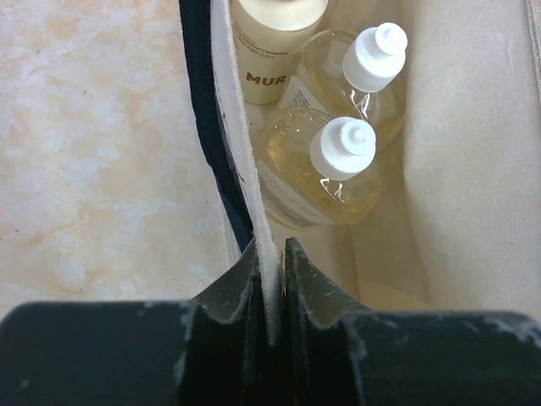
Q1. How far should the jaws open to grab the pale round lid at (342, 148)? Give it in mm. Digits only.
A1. 34

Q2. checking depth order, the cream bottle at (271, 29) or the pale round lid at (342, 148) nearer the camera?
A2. pale round lid

